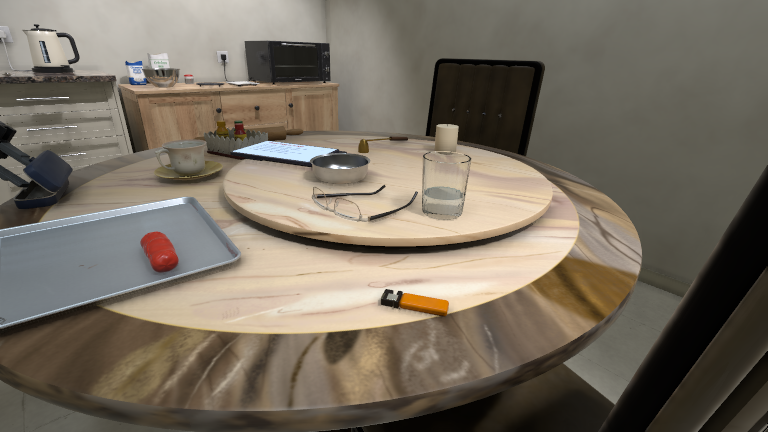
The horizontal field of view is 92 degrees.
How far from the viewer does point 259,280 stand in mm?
511

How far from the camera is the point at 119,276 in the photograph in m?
0.51

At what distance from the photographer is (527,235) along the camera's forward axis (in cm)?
66.1

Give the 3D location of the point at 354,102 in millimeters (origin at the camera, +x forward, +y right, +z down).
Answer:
(3351, -264, -1015)

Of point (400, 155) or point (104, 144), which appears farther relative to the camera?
point (104, 144)

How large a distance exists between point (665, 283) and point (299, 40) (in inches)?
124.70

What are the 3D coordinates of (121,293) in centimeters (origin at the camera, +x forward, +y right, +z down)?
(45.6, -32.0, 9.4)

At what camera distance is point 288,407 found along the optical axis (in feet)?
1.08

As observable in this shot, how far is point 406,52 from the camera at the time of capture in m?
2.75

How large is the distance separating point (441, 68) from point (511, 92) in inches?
12.44

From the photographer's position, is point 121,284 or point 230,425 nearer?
point 230,425

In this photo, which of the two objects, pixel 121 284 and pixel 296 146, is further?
pixel 296 146

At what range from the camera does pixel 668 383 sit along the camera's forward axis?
0.621 feet

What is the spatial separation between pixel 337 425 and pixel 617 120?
2.03 metres

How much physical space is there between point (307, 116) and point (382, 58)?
2.454 feet

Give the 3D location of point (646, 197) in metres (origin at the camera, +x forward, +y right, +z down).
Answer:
(1.834, 1.285, -0.091)

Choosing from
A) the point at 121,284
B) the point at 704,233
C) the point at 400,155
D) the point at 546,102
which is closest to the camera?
the point at 121,284

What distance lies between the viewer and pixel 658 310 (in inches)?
67.60

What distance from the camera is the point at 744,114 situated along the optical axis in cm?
150.7

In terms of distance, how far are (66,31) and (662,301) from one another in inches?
143.40

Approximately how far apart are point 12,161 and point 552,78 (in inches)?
111.31

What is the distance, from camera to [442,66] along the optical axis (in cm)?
152.8

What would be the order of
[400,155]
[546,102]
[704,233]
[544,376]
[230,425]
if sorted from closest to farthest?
1. [230,425]
2. [544,376]
3. [400,155]
4. [704,233]
5. [546,102]
